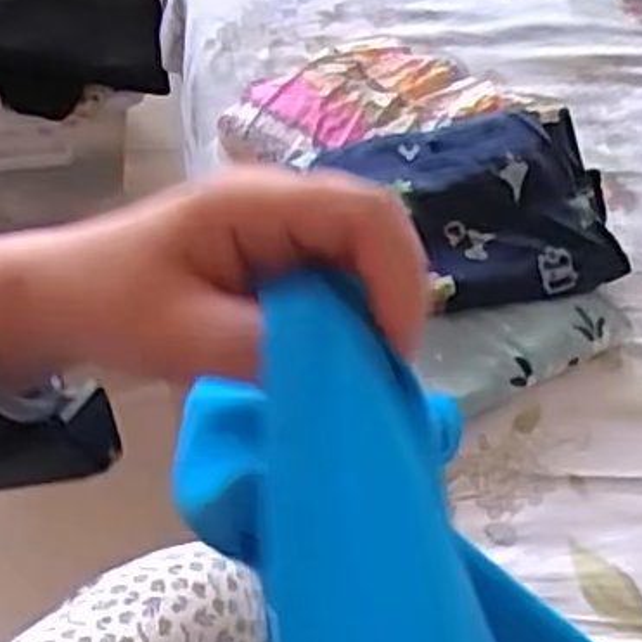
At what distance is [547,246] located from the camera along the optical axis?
75.5 cm

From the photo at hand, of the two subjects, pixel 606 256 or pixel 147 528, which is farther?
pixel 606 256

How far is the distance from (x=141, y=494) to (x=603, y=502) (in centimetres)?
29.3

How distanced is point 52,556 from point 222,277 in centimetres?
47.0

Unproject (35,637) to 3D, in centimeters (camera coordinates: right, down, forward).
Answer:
(-16.4, 18.3, 59.8)

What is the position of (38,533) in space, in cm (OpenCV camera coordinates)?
(-18.8, 14.2, 69.2)

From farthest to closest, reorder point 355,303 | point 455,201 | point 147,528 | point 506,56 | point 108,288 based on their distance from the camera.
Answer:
1. point 506,56
2. point 455,201
3. point 147,528
4. point 108,288
5. point 355,303

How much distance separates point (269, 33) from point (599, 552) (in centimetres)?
55.3

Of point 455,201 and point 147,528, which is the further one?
point 455,201

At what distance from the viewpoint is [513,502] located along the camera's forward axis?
0.68 metres

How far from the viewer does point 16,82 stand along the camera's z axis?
3.837ft

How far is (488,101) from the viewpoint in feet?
2.74

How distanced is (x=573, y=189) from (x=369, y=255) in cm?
53.3

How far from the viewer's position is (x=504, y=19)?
1.03 m

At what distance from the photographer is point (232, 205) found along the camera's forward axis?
0.949 ft

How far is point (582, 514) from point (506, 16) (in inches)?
21.28

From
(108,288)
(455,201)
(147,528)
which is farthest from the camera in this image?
(455,201)

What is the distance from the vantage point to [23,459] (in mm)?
389

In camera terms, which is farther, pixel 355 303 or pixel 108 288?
pixel 108 288

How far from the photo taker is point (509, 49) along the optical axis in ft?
3.31

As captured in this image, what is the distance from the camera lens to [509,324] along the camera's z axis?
2.412 feet

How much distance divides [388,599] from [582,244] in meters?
0.55

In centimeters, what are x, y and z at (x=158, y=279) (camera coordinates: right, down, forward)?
(-4.6, -1.2, 29.4)
